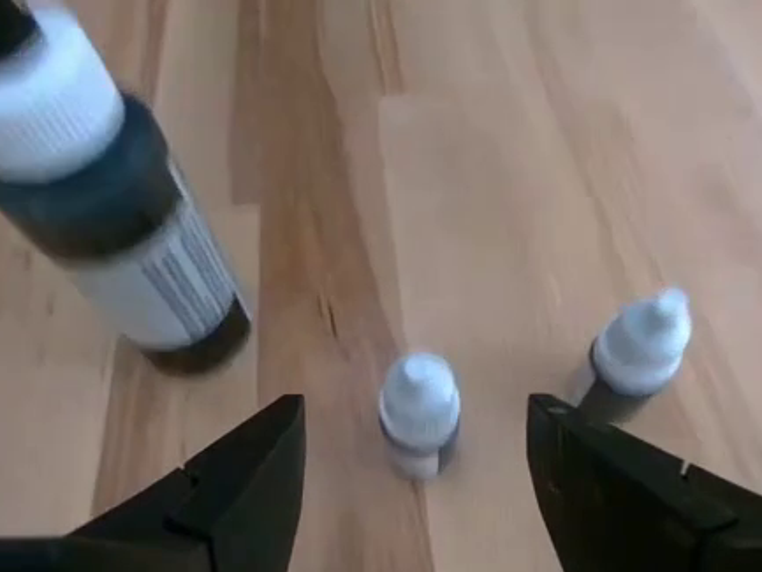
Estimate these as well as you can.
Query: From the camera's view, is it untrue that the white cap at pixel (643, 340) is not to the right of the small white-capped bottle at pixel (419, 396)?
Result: Yes
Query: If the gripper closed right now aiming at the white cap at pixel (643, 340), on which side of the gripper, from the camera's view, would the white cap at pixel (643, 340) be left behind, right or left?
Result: Right
